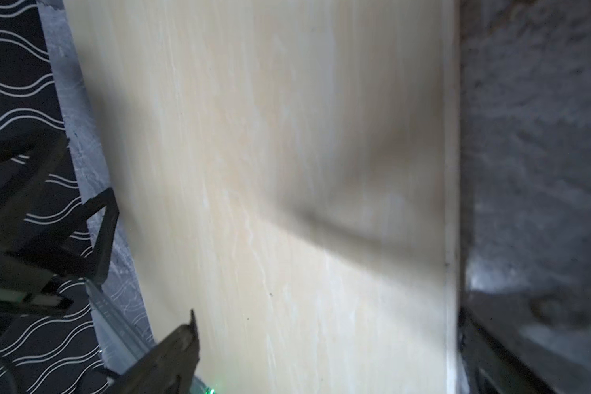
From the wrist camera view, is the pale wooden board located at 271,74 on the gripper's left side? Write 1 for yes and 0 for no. 1
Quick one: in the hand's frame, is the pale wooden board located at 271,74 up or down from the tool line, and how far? 7.8cm up.
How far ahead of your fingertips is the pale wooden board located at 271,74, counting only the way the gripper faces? Roughly 5.6cm.
